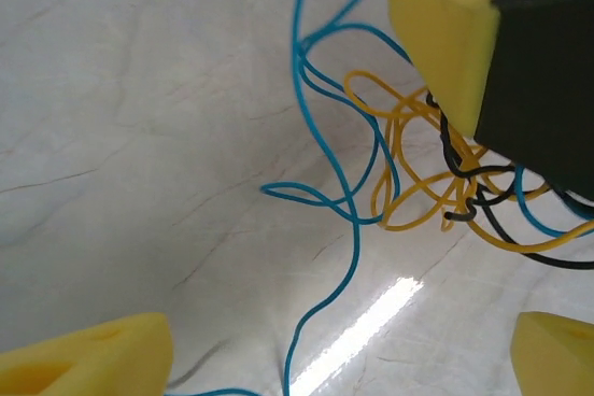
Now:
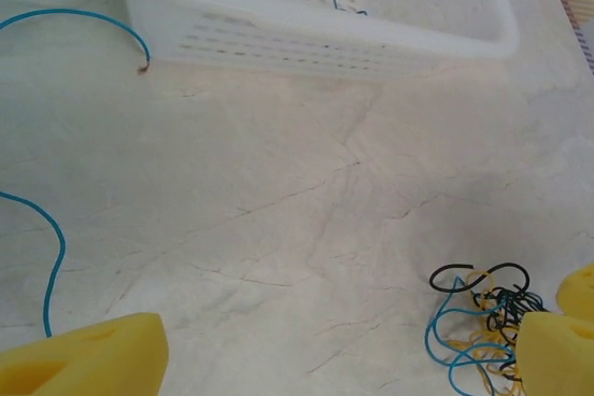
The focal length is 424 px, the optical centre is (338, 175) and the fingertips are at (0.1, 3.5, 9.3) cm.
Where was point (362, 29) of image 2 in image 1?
out of view
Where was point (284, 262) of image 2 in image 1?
[67, 133]
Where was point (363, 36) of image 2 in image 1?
out of view
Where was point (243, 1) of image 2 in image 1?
out of view
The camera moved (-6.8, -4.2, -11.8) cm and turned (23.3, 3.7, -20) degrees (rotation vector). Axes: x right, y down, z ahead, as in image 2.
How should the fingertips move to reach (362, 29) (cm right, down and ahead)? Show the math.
Same point in image 1: out of view, so can't triangulate
Depth by eye ≈ 20.5 cm
Right of the camera = (x − centre x) × depth ÷ focal length = (362 − 338) × 20.5 ÷ 424 = 1.2 cm
Down from the camera = (y − centre y) × depth ÷ focal length = (29 − 175) × 20.5 ÷ 424 = -7.1 cm
From the fingertips = (right, down, depth) − fingertips = (1.2, -7.1, 20.5) − (0.1, 3.5, 9.3) = (1.1, -10.6, 11.2) cm
Between the fingers? no
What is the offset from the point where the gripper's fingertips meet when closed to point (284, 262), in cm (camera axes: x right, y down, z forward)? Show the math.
Same point in image 1: (67, 133)
Lens distortion: small
Corrected for the turn = (67, 133) rotated by (-23.3, -3.7, 20) degrees = (30, 206)
Parallax in x = 30 − 284 = -254 px
Pixels from centre = 30 − 338 = -308 px
Depth = (focal length × move right − pixels from centre × move ahead) ÷ parallax = (424 × (-6.8) − (-308) × (-11.8)) ÷ (-254) = (-2883.2 − 3634.4) ÷ (-254) = -6517.6 ÷ (-254) = 25.7 cm
Right of the camera = (x − centre x) × depth ÷ focal length = (284 − 338) × 25.7 ÷ 424 = -3.3 cm
Down from the camera = (y − centre y) × depth ÷ focal length = (262 − 175) × 25.7 ÷ 424 = 5.3 cm
From the fingertips = (right, down, depth) − fingertips = (-3.3, 5.3, 25.7) − (0.1, 3.5, 9.3) = (-3.4, 1.8, 16.4) cm
Between the fingers? no
